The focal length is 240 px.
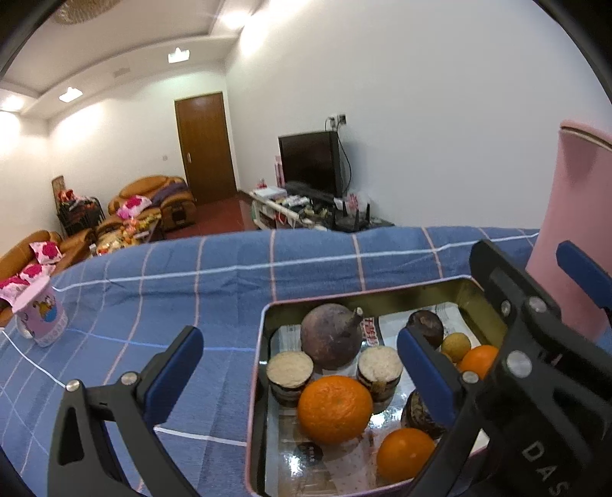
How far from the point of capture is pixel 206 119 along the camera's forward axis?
132.94 inches

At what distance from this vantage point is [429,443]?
87 millimetres

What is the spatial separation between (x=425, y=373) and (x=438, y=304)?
16.3 cm

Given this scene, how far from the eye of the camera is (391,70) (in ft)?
2.777

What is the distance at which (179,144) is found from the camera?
3.329 meters

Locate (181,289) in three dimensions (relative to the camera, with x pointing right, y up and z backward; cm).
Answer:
(-13.7, -3.2, -24.7)

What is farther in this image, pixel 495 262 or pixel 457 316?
pixel 457 316

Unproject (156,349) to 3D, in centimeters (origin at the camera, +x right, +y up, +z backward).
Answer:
(-15.3, -9.4, -20.5)

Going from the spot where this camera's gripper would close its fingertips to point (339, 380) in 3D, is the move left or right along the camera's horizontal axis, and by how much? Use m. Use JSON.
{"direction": "right", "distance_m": 0.026}

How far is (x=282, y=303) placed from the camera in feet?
0.619

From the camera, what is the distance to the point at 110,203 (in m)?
2.755

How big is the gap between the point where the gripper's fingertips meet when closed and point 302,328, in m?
0.047

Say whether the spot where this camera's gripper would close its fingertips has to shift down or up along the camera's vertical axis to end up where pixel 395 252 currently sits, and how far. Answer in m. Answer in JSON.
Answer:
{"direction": "up", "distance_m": 0.044}

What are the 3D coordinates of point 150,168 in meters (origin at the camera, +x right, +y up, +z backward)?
(-2.565, 1.605, -3.208)

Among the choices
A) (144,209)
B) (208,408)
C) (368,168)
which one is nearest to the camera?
(208,408)

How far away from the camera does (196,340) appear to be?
9.7 centimetres

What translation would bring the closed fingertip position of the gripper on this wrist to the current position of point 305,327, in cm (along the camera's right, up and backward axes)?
(0.5, -1.5, -4.2)

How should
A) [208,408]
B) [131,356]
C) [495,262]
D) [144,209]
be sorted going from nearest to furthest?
[495,262], [208,408], [131,356], [144,209]

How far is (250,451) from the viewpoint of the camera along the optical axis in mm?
87

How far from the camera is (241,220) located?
302.1cm

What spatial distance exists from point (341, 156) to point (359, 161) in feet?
0.490

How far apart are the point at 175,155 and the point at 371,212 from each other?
360.3 cm

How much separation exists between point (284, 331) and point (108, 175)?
4.451 m

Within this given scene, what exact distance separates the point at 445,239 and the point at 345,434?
229mm

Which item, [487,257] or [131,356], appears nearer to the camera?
[487,257]

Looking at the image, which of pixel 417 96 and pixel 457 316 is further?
pixel 417 96

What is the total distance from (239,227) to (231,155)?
76.82 inches
